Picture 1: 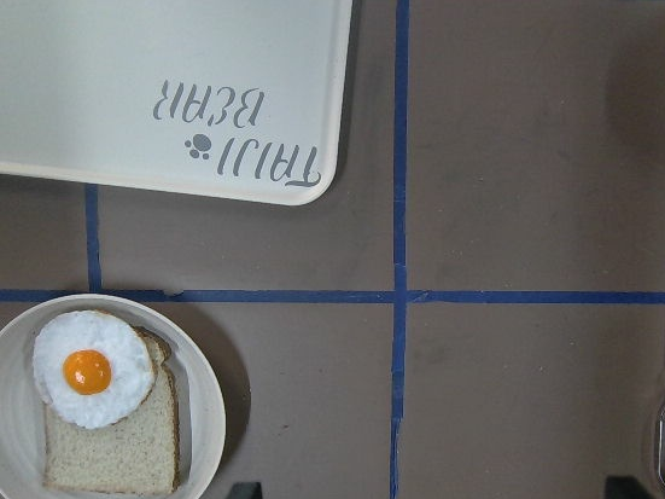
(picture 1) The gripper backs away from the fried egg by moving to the right.
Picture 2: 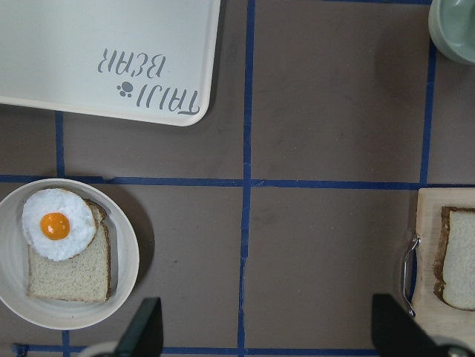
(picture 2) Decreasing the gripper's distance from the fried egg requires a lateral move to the left.
